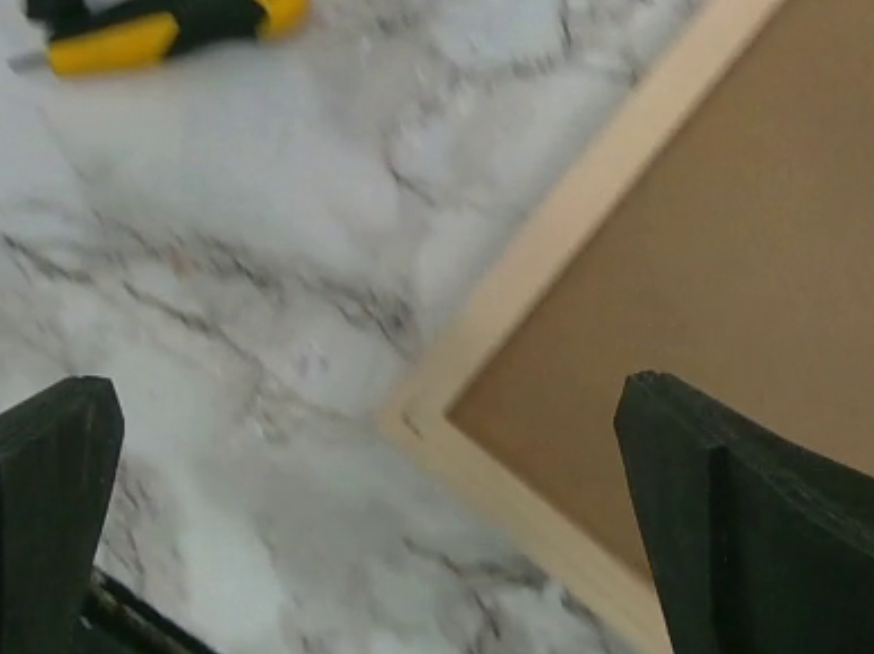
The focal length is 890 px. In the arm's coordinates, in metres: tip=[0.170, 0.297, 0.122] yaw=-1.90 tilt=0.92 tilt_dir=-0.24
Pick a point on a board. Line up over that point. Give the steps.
Board: at (843, 218)
Where the gripper would land: (420, 365)
Gap right in the image ≈ 0.113 m
Gap up in the image ≈ 0.038 m
Image right, in the arm's axes = (cos(yaw), sin(yaw)) = (cos(-1.90), sin(-1.90)) = (-0.323, -0.946)
Image up, in the arm's axes = (-sin(yaw), cos(yaw)) = (0.946, -0.323)
Move = gap right * image right + gap up * image up = 0.113 * (-0.323, -0.946) + 0.038 * (0.946, -0.323) = (-0.001, -0.119) m
Target = tip + move = (0.170, 0.297) + (-0.001, -0.119) = (0.169, 0.178) m
Distance to move = sqrt((-0.001)^2 + (-0.119)^2) = 0.119 m
Lined up before moving (within 0.02 m)? 0.119 >= 0.02, so no
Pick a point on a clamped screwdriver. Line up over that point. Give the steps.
Clamped screwdriver: at (213, 3)
Where the gripper would land: (420, 365)
Gap right in the image ≈ -0.057 m
Gap up in the image ≈ 0.101 m
Image right, in the arm's axes = (cos(yaw), sin(yaw)) = (cos(-1.90), sin(-1.90)) = (-0.323, -0.946)
Image up, in the arm's axes = (-sin(yaw), cos(yaw)) = (0.946, -0.323)
Move = gap right * image right + gap up * image up = -0.057 * (-0.323, -0.946) + 0.101 * (0.946, -0.323) = (0.114, 0.021) m
Target = tip + move = (0.170, 0.297) + (0.114, 0.021) = (0.284, 0.318) m
Distance to move = sqrt(0.114^2 + 0.021^2) = 0.116 m
Lined up before moving (within 0.02 m)? 0.116 >= 0.02, so no
